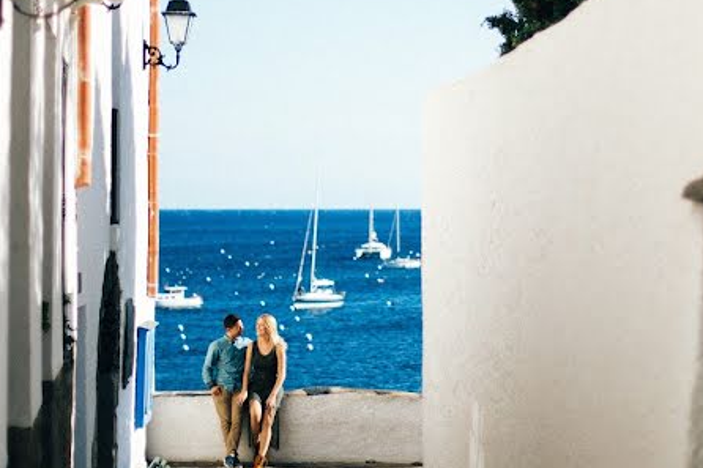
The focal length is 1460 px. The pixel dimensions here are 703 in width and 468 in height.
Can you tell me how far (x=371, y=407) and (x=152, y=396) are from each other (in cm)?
261

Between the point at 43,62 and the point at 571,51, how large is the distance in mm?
3024

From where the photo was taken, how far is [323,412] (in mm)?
17577

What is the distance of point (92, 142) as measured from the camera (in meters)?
12.8

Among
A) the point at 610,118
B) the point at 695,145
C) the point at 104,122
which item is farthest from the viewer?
the point at 104,122

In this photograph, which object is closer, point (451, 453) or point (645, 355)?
point (645, 355)

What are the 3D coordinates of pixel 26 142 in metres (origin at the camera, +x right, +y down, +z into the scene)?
(-1.78, -0.50, 8.07)

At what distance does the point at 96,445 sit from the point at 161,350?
63.5 metres

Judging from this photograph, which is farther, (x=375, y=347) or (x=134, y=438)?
(x=375, y=347)

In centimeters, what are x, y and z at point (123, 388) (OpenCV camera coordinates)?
(-237, 161, 1542)

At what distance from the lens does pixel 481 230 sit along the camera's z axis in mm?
10051

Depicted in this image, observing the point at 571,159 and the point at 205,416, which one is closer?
the point at 571,159

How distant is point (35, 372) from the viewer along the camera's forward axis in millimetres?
8124

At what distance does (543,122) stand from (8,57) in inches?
121

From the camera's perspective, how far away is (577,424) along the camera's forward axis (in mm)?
7794

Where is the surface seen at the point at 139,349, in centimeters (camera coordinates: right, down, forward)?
(-244, 132, 1704)

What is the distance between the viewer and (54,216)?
9.30 m

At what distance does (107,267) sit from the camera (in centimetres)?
1452

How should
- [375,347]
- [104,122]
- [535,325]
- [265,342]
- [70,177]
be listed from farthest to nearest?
1. [375,347]
2. [265,342]
3. [104,122]
4. [70,177]
5. [535,325]

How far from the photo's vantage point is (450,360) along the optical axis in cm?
1111

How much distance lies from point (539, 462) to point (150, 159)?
1076 centimetres

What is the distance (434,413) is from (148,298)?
7265 mm

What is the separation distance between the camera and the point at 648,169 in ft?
21.3
